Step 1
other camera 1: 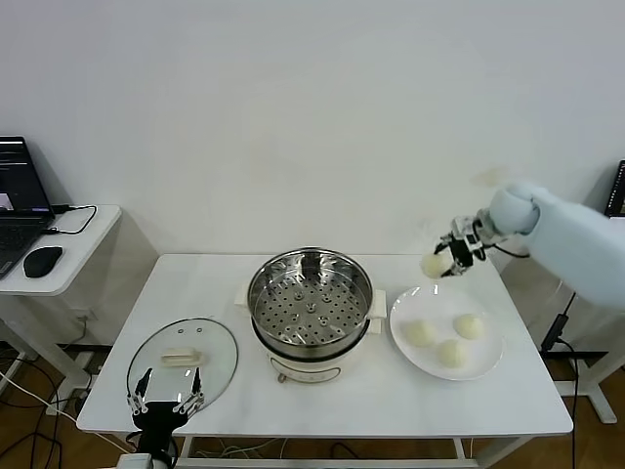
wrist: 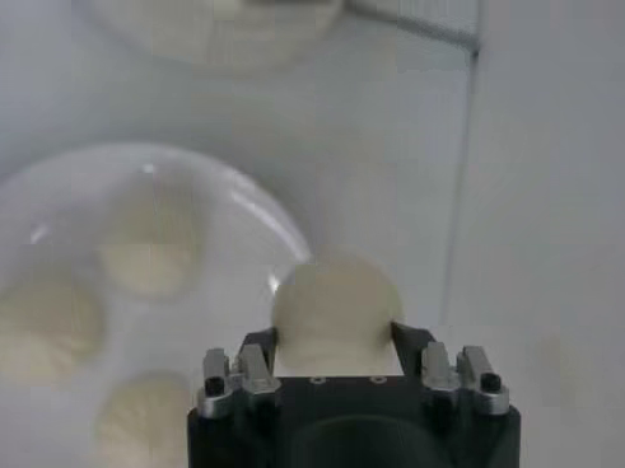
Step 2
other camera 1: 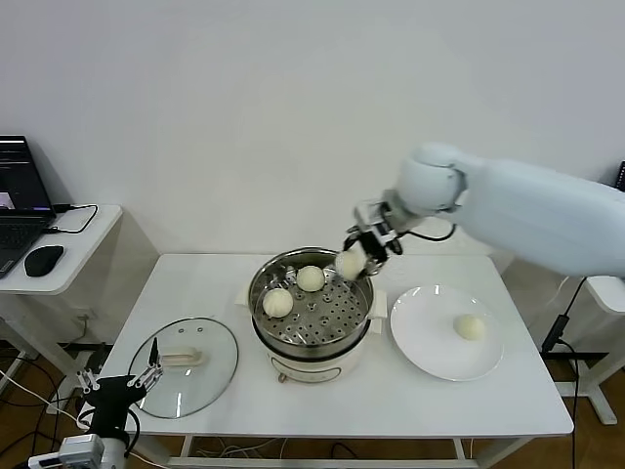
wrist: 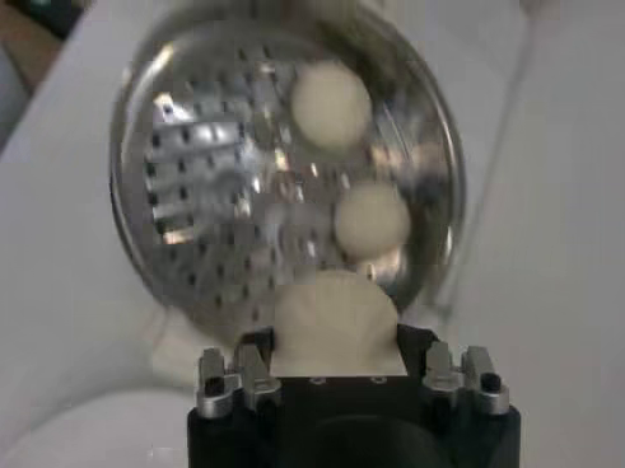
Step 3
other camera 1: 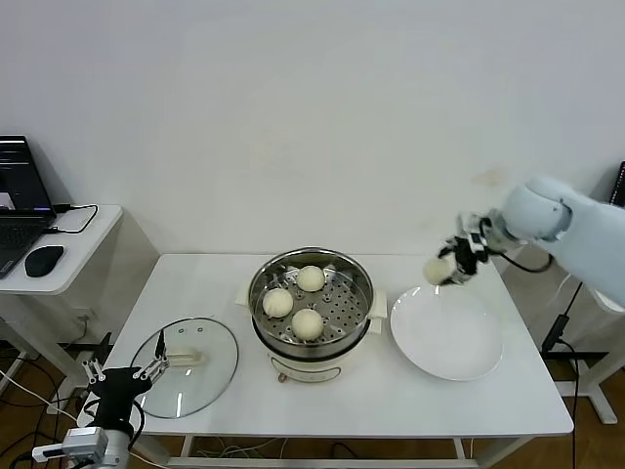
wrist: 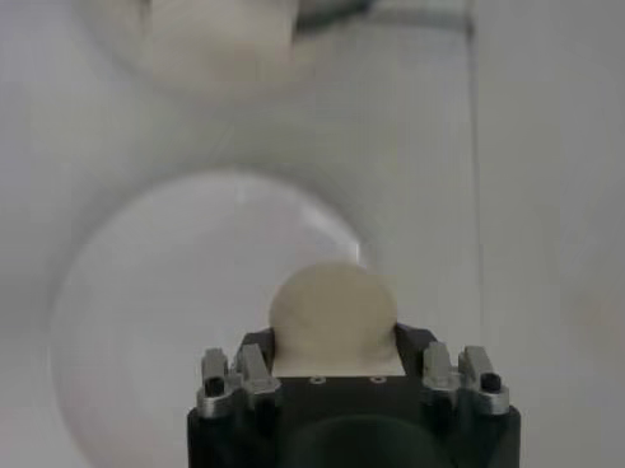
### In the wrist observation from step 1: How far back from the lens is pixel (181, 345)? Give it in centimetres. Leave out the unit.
37.3

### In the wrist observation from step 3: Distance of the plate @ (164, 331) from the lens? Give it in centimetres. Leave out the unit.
39.2

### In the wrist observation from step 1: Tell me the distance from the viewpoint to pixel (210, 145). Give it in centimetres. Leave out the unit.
39.3

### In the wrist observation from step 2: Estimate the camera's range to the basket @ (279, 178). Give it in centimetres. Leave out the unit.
38.9

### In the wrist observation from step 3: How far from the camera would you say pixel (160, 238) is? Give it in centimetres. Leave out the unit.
39.0

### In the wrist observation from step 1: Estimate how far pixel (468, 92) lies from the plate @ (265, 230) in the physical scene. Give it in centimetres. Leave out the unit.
31.8

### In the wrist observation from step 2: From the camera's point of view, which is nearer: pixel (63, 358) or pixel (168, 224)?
pixel (168, 224)

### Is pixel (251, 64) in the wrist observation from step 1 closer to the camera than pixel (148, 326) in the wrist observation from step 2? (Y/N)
N

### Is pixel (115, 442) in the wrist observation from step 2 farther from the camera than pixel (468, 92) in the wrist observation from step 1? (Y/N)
N

